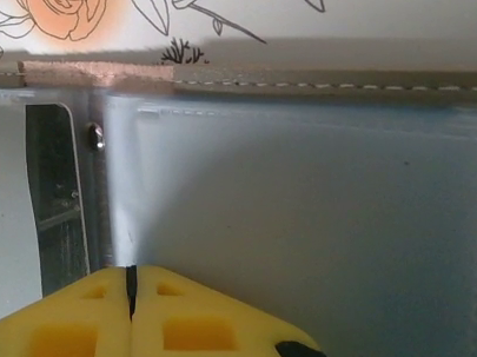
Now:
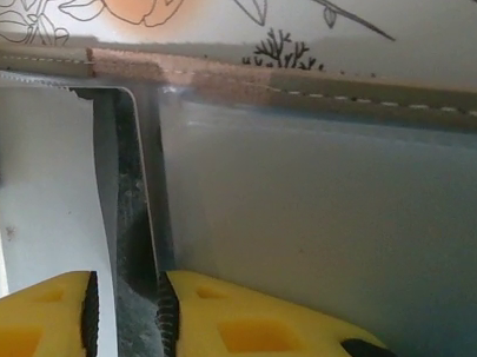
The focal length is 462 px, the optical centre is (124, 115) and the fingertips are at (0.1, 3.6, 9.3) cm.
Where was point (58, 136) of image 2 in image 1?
out of view
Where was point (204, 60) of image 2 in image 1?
[121, 64]
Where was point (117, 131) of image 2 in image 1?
[36, 139]
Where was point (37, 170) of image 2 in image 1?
out of view
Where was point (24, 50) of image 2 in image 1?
out of view
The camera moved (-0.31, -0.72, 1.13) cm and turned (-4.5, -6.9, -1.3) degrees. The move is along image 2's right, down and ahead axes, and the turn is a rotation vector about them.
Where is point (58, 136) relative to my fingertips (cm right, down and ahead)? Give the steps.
Same point in image 1: out of view, so can't triangulate
Depth by eye ≈ 11.2 cm
Right of the camera = (x - centre x) * depth / focal length = (58 - 124) * 11.2 / 462 = -1.6 cm
Down from the camera = (y - centre y) * depth / focal length = (136 - 115) * 11.2 / 462 = 0.5 cm
Offset = (right, down, depth) - fingertips = (-1.6, 0.5, 11.2) - (0.1, 3.6, 9.3) = (-1.7, -3.1, 1.9) cm
Would closing now pinch that exact spot? no
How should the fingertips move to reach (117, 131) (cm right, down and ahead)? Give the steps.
Same point in image 1: (36, 139)
Lens distortion: small
Corrected for the turn = (36, 139) rotated by (4.5, 6.9, 1.3) degrees = (93, 101)
Parallax in y = 101 - 131 = -30 px
Pixels from centre = 101 - 115 = -14 px
Depth = (focal length * move down - pixels from centre * move ahead) / parallax = (462 * (-0.72) - (-14) * 1.13) / (-30) = (-332.64 - (-15.82)) / (-30) = -316.82 / (-30) = 10.6 cm
Right of the camera = (x - centre x) * depth / focal length = (117 - 124) * 10.6 / 462 = -0.2 cm
Down from the camera = (y - centre y) * depth / focal length = (131 - 115) * 10.6 / 462 = 0.4 cm
Offset = (right, down, depth) - fingertips = (-0.2, 0.4, 10.6) - (0.1, 3.6, 9.3) = (-0.3, -3.2, 1.3) cm
Would closing now pinch that exact spot? no
